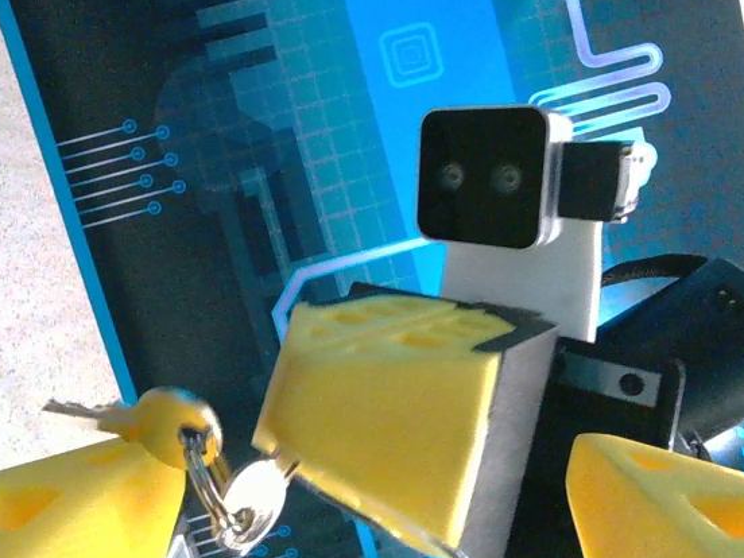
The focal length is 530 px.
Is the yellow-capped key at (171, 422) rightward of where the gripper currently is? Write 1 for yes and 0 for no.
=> 0
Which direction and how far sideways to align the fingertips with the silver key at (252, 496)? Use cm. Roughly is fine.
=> 2 left
